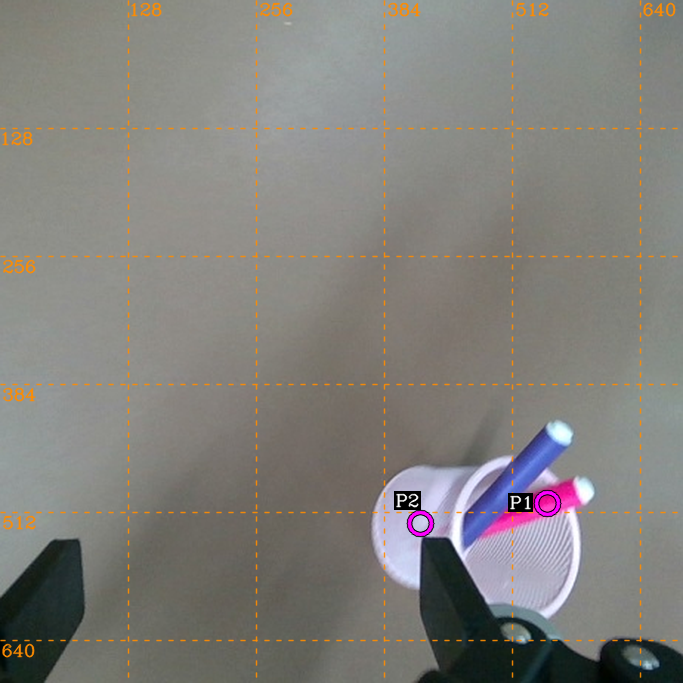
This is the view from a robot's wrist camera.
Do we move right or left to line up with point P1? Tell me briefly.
My answer: right.
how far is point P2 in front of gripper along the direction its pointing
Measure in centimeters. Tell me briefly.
Around 19.9 centimeters to go.
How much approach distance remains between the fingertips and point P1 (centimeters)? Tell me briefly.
16.5 centimeters more.
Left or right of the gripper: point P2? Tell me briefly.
For point P2, it's right.
